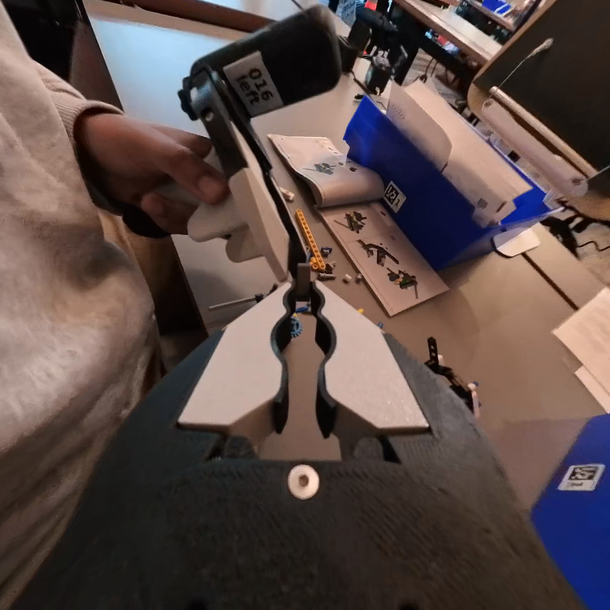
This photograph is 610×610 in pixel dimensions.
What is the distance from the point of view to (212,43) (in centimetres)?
55.2

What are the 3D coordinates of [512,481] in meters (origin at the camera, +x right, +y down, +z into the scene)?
(0.208, 0.177, 0.256)

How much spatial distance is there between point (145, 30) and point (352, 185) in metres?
0.533

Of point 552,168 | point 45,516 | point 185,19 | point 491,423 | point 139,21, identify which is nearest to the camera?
point 45,516

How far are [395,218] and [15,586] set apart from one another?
0.532 meters

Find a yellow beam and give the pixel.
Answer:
[308,236]

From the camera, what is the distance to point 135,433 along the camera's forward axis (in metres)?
0.062

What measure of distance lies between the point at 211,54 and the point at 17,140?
13.8 cm

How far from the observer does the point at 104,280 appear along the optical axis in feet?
0.611

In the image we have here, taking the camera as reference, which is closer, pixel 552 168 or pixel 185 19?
pixel 552 168

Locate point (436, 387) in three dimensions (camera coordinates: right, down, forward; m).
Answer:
(0.038, 0.024, 0.074)

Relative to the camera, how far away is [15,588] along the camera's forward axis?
171mm

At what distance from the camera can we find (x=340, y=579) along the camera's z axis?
3.9cm

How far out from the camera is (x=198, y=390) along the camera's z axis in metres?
0.072

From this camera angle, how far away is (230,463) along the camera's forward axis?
0.053 m

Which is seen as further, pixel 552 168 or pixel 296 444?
pixel 552 168

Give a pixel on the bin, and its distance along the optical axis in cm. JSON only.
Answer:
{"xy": [429, 185], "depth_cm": 34.6}

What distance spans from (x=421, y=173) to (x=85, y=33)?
2.499 ft

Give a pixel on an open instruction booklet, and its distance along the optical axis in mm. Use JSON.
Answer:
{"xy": [346, 185], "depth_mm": 383}

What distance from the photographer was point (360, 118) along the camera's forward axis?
1.339ft
